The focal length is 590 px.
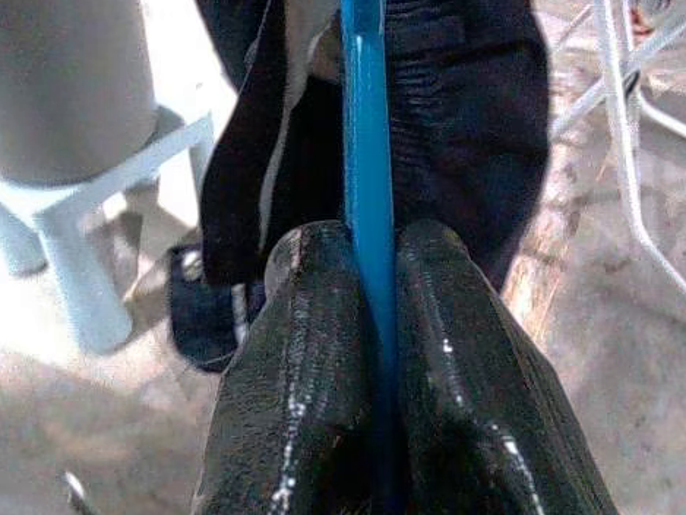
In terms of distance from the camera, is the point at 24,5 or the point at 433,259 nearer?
the point at 433,259

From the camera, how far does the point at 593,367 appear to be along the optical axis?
0.945 metres

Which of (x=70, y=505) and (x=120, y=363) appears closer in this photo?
(x=70, y=505)

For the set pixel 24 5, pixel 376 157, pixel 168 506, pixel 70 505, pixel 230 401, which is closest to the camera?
pixel 230 401

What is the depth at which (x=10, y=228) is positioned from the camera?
3.220ft

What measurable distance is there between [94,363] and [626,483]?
31.90 inches

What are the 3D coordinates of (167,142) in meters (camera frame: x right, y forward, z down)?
(-0.254, 0.862, -0.167)

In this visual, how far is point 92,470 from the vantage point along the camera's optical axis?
848 millimetres

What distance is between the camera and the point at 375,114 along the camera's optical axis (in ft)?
0.315

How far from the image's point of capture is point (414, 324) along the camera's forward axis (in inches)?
2.66

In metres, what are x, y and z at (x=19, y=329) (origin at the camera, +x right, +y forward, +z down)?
(-0.527, 0.986, 0.118)

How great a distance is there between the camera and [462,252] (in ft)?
0.264

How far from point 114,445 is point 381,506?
901 mm

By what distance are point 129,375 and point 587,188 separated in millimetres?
948

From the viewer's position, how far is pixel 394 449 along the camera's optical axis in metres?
0.069

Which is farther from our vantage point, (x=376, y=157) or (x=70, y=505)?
(x=70, y=505)

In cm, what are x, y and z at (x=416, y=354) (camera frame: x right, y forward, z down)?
(0.8, 6.5, 1.1)

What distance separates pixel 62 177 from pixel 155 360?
0.330 metres

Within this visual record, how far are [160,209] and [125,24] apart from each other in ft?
1.562

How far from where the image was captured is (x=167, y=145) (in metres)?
0.864

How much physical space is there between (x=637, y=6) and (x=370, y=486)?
111.7cm

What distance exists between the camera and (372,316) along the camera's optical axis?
7.5cm

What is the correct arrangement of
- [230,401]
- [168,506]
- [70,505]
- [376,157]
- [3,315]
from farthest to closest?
[3,315], [168,506], [70,505], [376,157], [230,401]
